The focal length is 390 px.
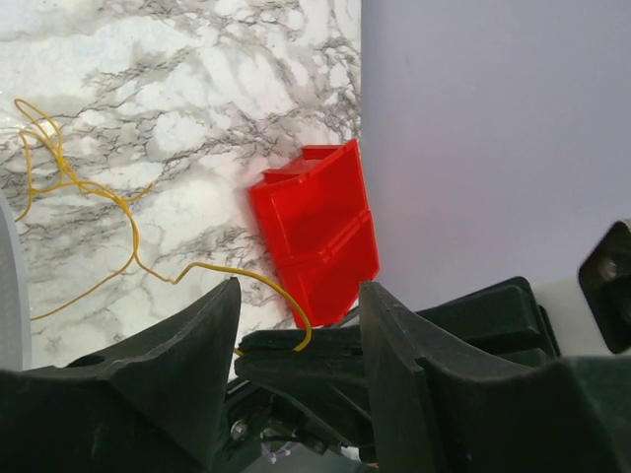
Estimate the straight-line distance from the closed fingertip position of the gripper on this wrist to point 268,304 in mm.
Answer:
444

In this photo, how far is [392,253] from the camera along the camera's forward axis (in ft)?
2.588

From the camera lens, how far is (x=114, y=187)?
38.1cm

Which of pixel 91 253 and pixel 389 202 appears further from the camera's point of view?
pixel 389 202

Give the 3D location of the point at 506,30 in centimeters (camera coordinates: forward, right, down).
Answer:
(59.2, 29.2, -32.7)

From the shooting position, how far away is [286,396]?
17.6 cm

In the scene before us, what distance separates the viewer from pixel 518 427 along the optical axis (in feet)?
0.141

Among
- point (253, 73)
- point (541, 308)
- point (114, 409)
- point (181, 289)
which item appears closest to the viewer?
point (114, 409)

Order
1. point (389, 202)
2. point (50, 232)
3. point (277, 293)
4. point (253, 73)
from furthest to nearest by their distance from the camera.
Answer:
point (389, 202) > point (277, 293) > point (253, 73) > point (50, 232)

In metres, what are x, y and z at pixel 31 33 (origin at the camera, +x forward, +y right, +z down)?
(0.312, -0.234, -0.170)

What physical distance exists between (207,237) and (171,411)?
411 millimetres

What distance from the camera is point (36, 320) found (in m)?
0.341

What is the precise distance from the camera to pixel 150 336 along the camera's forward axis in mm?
90

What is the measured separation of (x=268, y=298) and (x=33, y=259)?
0.310m

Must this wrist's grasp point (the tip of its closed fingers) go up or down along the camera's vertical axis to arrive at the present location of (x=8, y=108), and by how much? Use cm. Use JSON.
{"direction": "up", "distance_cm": 12.5}

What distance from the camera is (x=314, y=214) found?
633 mm

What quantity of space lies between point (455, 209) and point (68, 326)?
606 mm

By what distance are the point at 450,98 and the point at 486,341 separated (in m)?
0.601

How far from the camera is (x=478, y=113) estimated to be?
641mm

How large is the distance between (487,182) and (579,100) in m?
0.172

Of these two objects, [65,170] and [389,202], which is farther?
[389,202]

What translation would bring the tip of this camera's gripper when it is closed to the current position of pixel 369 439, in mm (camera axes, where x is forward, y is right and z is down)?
(38, 31, 78)

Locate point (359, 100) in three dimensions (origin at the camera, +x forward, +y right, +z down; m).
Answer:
(0.708, 0.076, -0.260)

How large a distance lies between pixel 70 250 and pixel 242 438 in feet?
1.195

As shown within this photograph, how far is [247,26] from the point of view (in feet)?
1.594

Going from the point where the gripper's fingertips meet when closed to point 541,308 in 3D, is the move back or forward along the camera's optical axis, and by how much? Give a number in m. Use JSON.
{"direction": "forward", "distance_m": 0.029}

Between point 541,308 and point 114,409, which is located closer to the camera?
point 114,409
